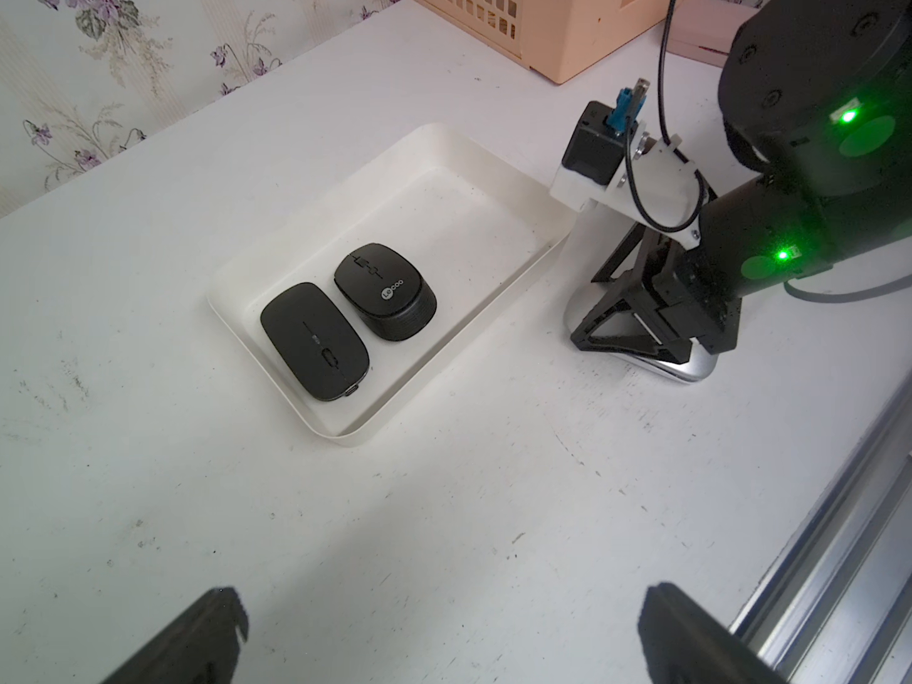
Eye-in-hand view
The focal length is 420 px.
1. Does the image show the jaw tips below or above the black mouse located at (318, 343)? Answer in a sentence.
In the image, the jaw tips are below the black mouse located at (318, 343).
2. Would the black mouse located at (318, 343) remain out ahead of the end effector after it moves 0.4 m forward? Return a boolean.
False
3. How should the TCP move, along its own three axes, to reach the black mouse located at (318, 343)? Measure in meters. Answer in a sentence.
The hand-frame displacement from the fingertips to the black mouse located at (318, 343) is 0.099 m left, 0.047 m down and 0.242 m forward.
